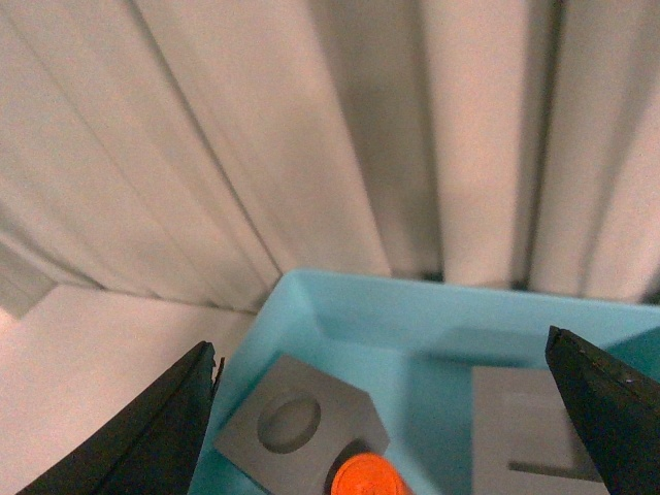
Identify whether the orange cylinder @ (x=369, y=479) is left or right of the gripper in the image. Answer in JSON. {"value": "right"}
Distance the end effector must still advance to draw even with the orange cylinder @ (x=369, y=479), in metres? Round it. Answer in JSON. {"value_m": 0.08}
